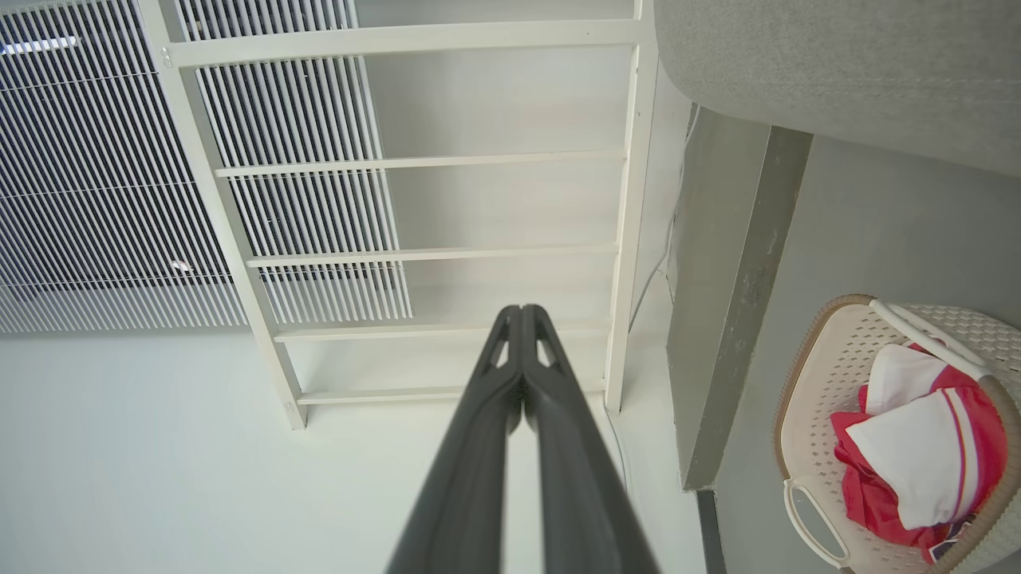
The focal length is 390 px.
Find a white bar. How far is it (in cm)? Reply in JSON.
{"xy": [583, 248], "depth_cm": 85.5}
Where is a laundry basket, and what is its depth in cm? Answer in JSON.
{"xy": [859, 324], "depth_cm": 43.5}
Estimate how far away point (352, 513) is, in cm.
100.5
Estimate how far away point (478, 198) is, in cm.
106.1
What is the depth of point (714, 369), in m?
0.828
